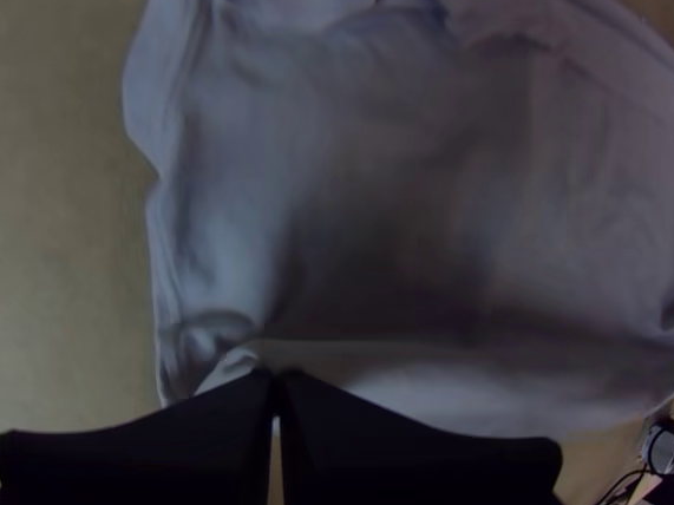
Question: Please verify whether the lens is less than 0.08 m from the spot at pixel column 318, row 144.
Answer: No

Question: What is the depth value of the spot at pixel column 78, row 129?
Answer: 14.7 cm

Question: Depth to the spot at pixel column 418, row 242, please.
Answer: 20.6 cm

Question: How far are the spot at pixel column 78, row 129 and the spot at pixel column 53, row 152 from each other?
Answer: 1.6 cm

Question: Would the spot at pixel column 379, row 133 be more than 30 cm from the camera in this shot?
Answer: No

